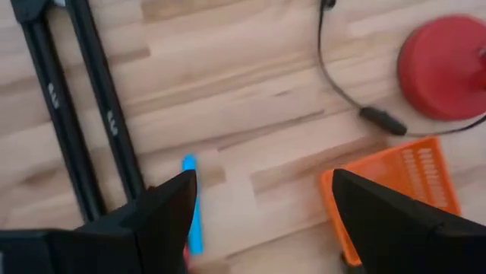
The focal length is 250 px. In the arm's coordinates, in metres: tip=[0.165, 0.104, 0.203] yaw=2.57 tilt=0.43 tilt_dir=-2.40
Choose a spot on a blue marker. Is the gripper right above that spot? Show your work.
Blue marker: at (197, 235)
Spot straight below the gripper: (233, 164)
Error right in the picture: about -0.046 m
Error up in the picture: about -0.088 m
Picture right, in the arm's axes = (cos(yaw), sin(yaw)) = (cos(2.57), sin(2.57)) = (-0.841, 0.541)
Picture up, in the arm's axes = (-sin(yaw), cos(yaw)) = (-0.541, -0.841)
Move = error right * picture right + error up * picture up = -0.046 * (-0.841, 0.541) + (-0.088) * (-0.541, -0.841) = (0.086, 0.049) m
Target = tip + move = (0.165, 0.104) + (0.086, 0.049) = (0.251, 0.153) m
Length of the move = sqrt(0.086^2 + 0.049^2) = 0.099 m
Lined up (within 0.02 m)? 0.099 >= 0.02, so no
